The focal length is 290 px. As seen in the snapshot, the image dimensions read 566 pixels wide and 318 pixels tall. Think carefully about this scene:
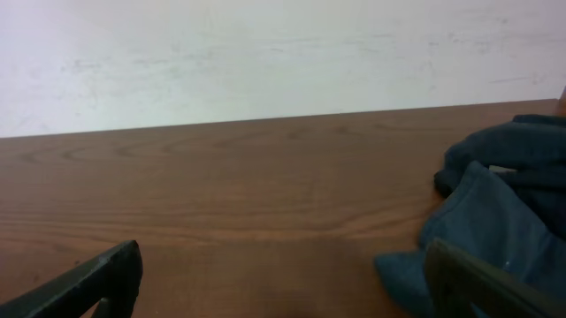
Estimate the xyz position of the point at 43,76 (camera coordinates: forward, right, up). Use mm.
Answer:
(574, -478, 165)

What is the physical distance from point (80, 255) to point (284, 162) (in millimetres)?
288

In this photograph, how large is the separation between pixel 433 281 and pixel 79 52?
2.227 ft

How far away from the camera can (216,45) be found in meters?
0.536

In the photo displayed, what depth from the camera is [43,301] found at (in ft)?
0.200

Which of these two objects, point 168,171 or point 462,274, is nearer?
point 462,274

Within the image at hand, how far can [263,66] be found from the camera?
0.554 m

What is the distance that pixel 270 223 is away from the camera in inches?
13.52

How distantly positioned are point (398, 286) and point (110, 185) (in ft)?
1.386

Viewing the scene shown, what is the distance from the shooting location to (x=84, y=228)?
363 millimetres

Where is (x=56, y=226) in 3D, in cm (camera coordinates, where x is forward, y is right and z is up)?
(37.1, -29.3, -9.0)

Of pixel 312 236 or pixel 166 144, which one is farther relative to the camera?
pixel 166 144

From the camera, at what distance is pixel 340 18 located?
508mm

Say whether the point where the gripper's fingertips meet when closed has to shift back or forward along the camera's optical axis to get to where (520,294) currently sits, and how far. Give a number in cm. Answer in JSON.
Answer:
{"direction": "back", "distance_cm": 3.3}

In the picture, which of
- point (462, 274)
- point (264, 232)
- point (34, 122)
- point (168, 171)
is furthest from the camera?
point (34, 122)

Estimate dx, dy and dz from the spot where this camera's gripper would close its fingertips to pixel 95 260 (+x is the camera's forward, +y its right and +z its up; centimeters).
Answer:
(-1.6, -5.1, 0.6)

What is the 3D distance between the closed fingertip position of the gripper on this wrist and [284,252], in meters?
0.220

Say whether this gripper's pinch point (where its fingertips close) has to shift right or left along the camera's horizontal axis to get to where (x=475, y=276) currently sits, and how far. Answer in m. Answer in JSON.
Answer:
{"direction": "right", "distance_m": 0.049}

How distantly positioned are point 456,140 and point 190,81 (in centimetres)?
49.8

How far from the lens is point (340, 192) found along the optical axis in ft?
1.258

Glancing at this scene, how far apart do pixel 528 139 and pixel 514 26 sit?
12.29 inches

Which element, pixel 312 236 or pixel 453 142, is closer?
pixel 312 236

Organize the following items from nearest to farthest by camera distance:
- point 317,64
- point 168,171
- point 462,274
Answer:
point 462,274, point 168,171, point 317,64

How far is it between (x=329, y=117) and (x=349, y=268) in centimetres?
36.7

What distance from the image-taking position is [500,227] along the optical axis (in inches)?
10.32

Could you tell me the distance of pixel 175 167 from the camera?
18.62 inches

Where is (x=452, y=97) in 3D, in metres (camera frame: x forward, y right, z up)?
(0.576, 0.348, 0.122)
